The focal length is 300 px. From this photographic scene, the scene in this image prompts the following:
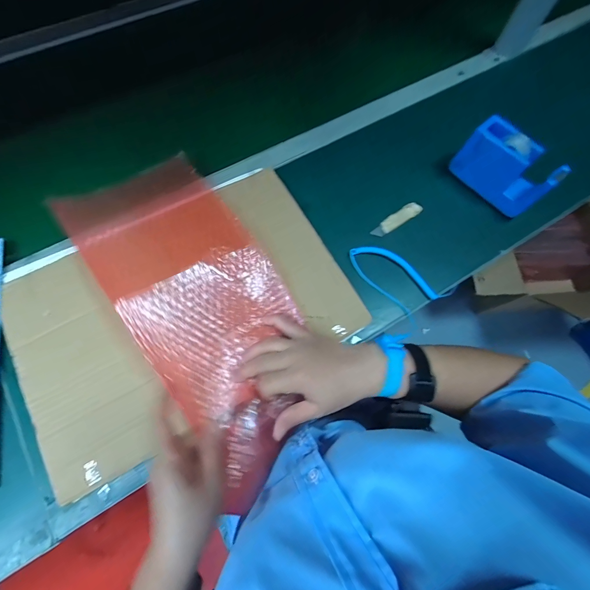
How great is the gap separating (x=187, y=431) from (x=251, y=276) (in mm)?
194

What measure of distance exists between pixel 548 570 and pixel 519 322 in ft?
4.098

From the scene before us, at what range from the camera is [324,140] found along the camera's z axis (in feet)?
1.692

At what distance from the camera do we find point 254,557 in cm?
22.1

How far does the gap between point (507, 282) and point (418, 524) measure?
2.994 ft

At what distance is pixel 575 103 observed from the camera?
470mm

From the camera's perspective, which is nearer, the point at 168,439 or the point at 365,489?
the point at 365,489

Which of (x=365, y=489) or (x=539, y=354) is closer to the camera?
(x=365, y=489)

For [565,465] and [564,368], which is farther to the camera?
[564,368]

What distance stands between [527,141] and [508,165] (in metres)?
0.036

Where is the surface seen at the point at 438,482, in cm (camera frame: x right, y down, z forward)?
(10.6, 13.8, 22.1)

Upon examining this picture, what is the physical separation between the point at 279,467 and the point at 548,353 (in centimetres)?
137.6

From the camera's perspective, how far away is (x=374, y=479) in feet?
0.786

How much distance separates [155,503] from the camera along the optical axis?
0.938 ft

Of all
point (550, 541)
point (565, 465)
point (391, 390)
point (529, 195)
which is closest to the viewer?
point (550, 541)

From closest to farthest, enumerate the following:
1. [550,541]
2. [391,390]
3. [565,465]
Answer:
1. [550,541]
2. [565,465]
3. [391,390]

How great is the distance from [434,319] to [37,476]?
4.357 feet

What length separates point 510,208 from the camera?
44.6 centimetres

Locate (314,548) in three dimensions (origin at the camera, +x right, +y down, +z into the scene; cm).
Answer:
(1.4, 18.1, 21.4)

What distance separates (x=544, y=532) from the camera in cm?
18.0

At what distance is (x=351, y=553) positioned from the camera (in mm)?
205

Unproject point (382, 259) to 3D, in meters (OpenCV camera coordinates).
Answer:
(0.126, -0.050, 0.430)

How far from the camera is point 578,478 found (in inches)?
7.90
